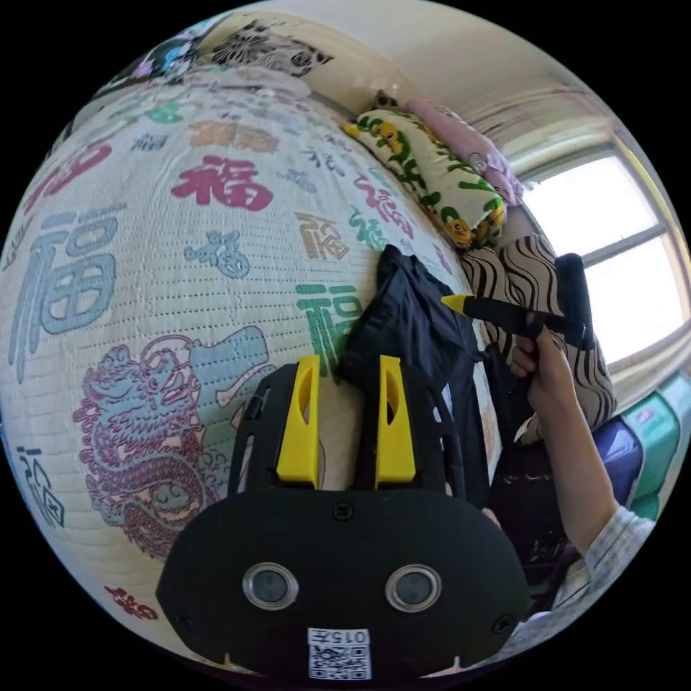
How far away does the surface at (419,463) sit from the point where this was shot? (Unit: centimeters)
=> I'd say 6.4 cm.
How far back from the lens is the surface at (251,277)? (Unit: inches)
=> It's 6.4 in away.
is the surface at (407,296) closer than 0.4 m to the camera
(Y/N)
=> Y
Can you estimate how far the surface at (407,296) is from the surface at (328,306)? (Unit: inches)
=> It comes to 5.2 in.
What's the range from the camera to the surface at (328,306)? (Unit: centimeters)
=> Estimated at 21.0 cm.
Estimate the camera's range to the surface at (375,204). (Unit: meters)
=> Depth: 0.383 m.
